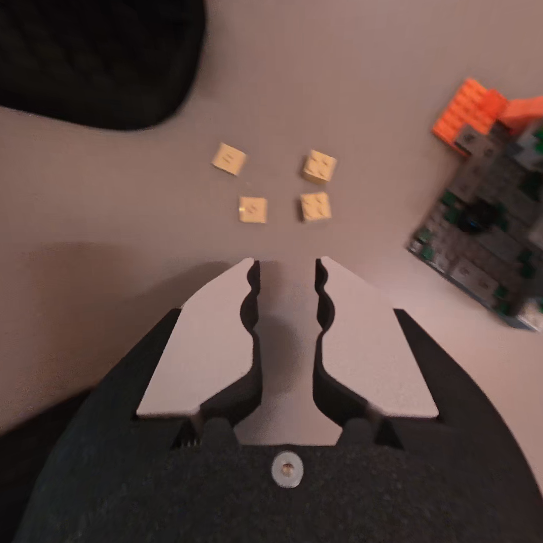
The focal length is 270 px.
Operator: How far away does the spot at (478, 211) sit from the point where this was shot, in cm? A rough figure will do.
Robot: It's 17 centimeters away.
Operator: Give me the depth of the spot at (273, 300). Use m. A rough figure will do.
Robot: I'd estimate 0.18 meters.
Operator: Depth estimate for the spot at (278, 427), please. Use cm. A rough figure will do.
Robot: I'd say 17 centimeters.
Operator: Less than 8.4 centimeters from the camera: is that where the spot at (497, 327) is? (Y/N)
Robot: N
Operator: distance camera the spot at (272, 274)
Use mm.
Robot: About 182 millimeters.
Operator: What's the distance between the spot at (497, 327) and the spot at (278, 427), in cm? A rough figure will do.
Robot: About 17 centimeters apart.
